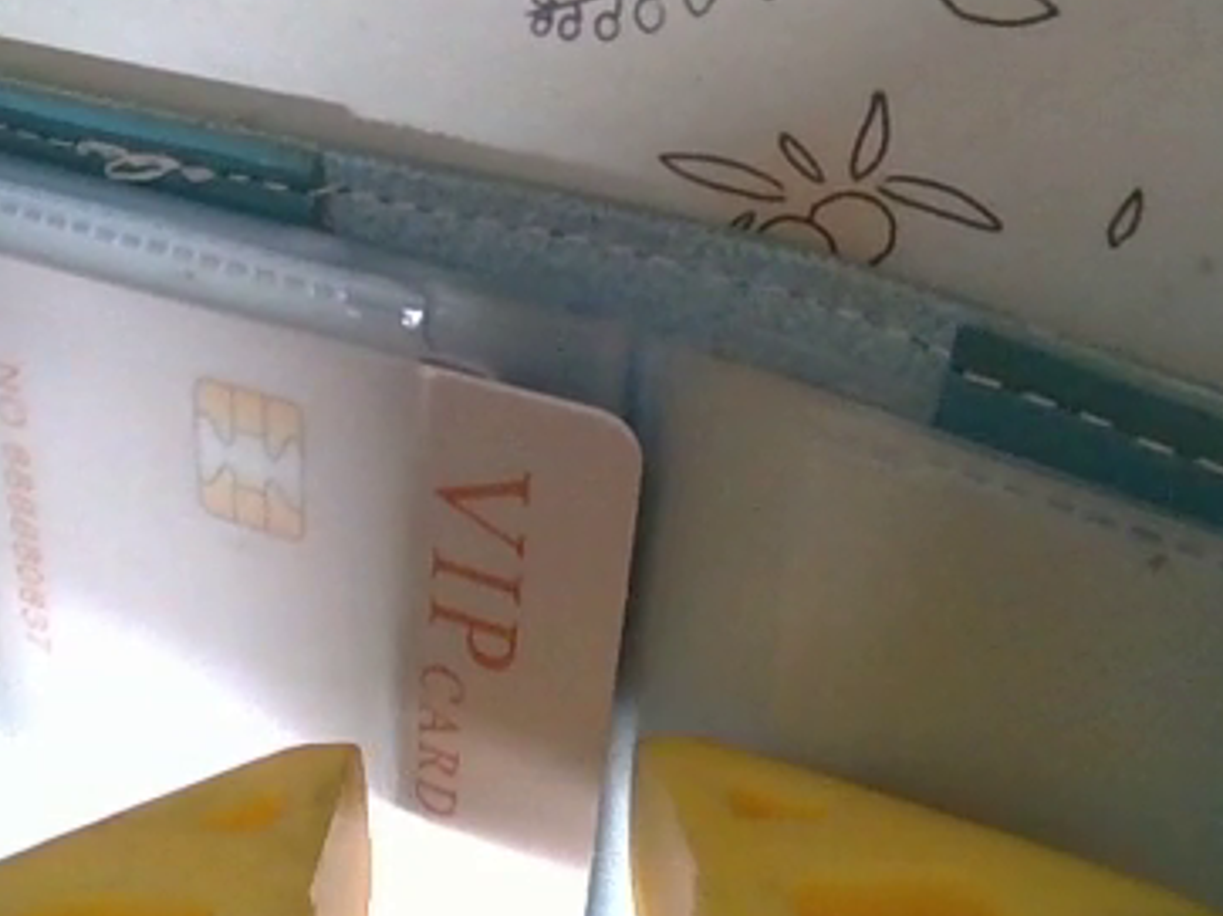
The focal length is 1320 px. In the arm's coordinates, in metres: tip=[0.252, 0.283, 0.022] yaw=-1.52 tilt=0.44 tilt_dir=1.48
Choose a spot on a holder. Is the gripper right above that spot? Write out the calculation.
Holder: at (511, 211)
Going straight down, the gripper lands at: (508, 790)
Gap right in the picture ≈ -0.002 m
Gap up in the picture ≈ 0.041 m
Picture right, in the arm's axes = (cos(yaw), sin(yaw)) = (cos(-1.52), sin(-1.52)) = (0.051, -0.999)
Picture up, in the arm's axes = (-sin(yaw), cos(yaw)) = (0.999, 0.051)
Move = gap right × picture right + gap up × picture up = -0.002 × (0.051, -0.999) + 0.041 × (0.999, 0.051) = (0.041, 0.004) m
Goal = tip + move = (0.252, 0.283) + (0.041, 0.004) = (0.293, 0.287) m
Length of the move = √(0.041² + 0.004²) = 0.041 m
Lined up (within 0.02 m)? 0.041 ≥ 0.02, so no
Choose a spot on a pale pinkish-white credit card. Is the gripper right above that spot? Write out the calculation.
Pale pinkish-white credit card: at (528, 569)
Going straight down, the gripper lands at: (508, 790)
Gap right in the picture ≈ 0.002 m
Gap up in the picture ≈ 0.019 m
Picture right, in the arm's axes = (cos(yaw), sin(yaw)) = (cos(-1.52), sin(-1.52)) = (0.051, -0.999)
Picture up, in the arm's axes = (-sin(yaw), cos(yaw)) = (0.999, 0.051)
Move = gap right × picture right + gap up × picture up = 0.002 × (0.051, -0.999) + 0.019 × (0.999, 0.051) = (0.019, -0.001) m
Goal = tip + move = (0.252, 0.283) + (0.019, -0.001) = (0.271, 0.282) m
Length of the move = √(0.019² + (-0.001)²) = 0.019 m
Lined up (within 0.02 m)? 0.019 < 0.02, so yes
